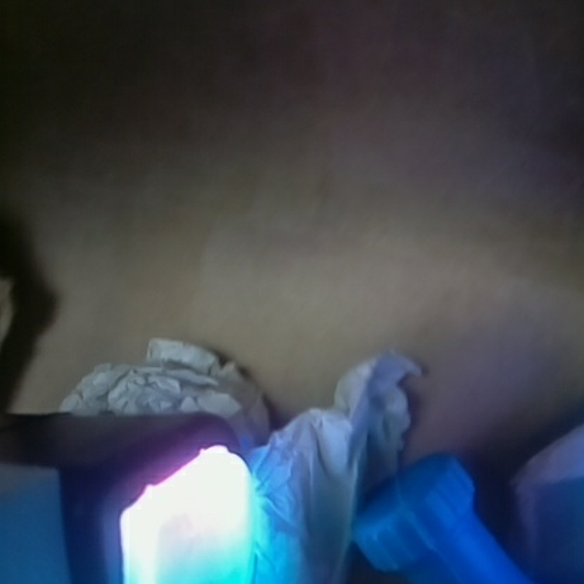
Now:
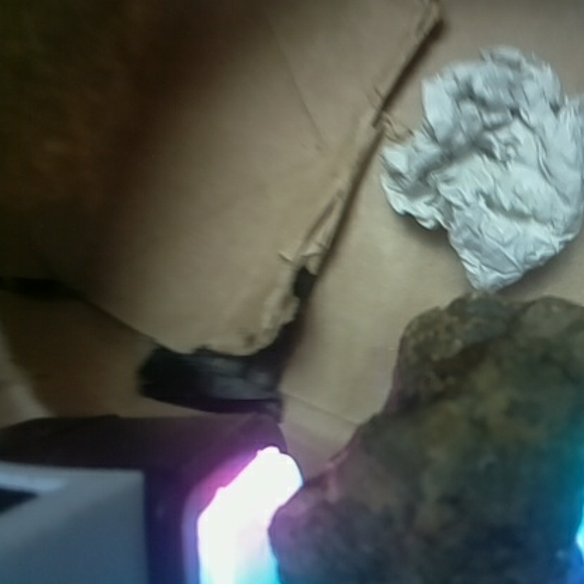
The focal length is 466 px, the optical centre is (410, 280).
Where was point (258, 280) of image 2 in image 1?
out of view
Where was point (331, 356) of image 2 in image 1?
out of view
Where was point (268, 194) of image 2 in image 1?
out of view
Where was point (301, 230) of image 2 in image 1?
out of view
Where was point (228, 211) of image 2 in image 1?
out of view
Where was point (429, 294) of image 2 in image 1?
out of view
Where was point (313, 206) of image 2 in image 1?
out of view
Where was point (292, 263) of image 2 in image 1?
out of view
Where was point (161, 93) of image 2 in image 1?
out of view
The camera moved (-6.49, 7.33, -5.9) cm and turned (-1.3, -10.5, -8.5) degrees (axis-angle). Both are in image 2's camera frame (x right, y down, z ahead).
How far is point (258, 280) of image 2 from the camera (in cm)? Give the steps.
Match in image 1: out of view, so can't triangulate
Depth ≈ 15.2 cm
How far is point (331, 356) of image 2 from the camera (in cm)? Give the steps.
Match in image 1: out of view, so can't triangulate
Depth ≈ 15.1 cm
